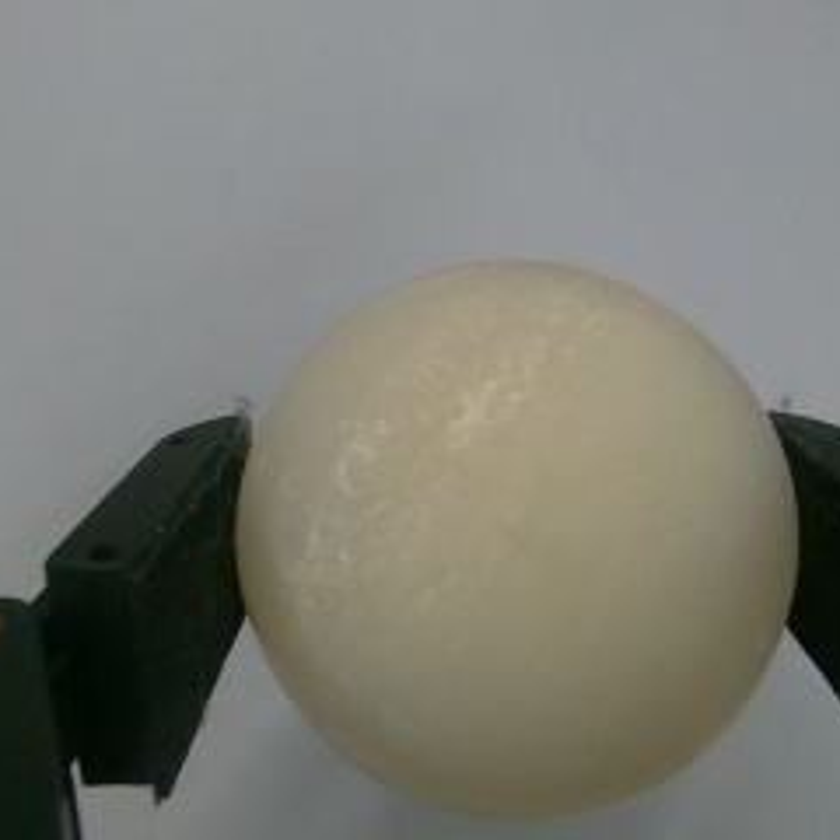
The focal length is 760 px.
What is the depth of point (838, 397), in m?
0.189
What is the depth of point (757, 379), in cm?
19.2
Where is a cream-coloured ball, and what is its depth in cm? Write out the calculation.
Pixel: (516, 523)
Opposite edges: (239, 539), (796, 539)
Size in pixels = 796 - 239 = 557 px
Actual size: about 6.0 cm
Distance = focal length * actual size / size in pixels = 760 * 6.0 / 557 = 8.2 cm
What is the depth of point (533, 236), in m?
0.215
